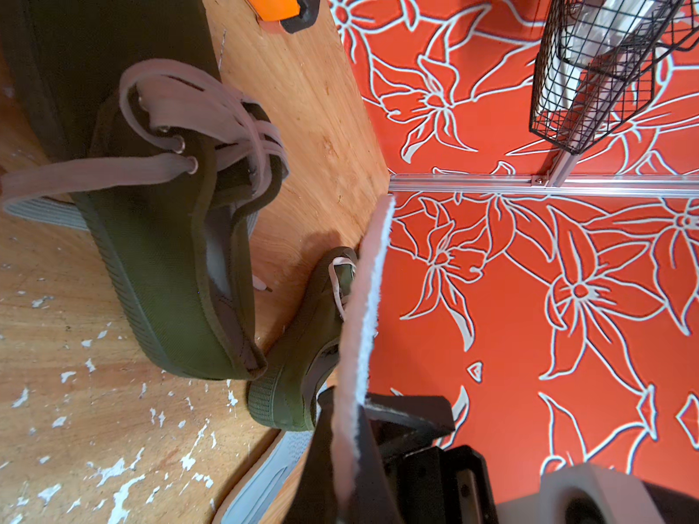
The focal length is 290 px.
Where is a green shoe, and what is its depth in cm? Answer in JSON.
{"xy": [303, 357], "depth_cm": 31.0}
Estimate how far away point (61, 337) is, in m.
0.156
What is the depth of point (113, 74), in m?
0.136
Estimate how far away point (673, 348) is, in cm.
57.8
